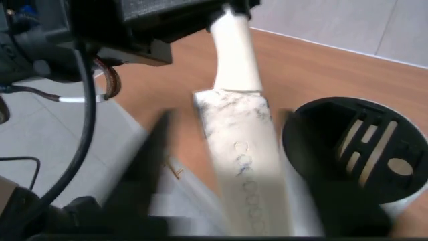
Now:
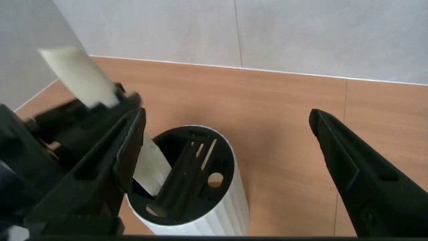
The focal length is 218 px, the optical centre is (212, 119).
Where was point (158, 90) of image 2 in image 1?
[268, 62]
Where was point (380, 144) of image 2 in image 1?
out of view
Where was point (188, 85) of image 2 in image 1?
[304, 63]
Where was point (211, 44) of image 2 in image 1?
[345, 22]
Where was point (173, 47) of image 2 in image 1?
[295, 19]
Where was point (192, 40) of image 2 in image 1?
[323, 14]
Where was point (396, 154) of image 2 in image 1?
out of view
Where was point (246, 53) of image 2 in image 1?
[390, 38]
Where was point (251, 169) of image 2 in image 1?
hidden
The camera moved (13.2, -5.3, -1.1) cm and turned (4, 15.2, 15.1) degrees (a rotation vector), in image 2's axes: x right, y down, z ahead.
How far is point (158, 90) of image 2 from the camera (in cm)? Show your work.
In image 1: (268, 62)
Lens distortion: small
Without the rotation = (268, 62) rotated by (-4, -15.2, -15.1) degrees = (195, 74)
Parallax in x = 195 - 158 = 37 px
Pixels from centre = 195 - 212 = -17 px
Depth = (focal length · move right - pixels from centre · move ahead) / parallax = (218 · 13.2 - (-17) · (-1.1)) / 37 = (2877.6 - 18.7) / 37 = 2858.9 / 37 = 77.3 cm
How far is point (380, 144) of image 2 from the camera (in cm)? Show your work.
In image 1: out of view, so can't triangulate
Depth ≈ 45.8 cm
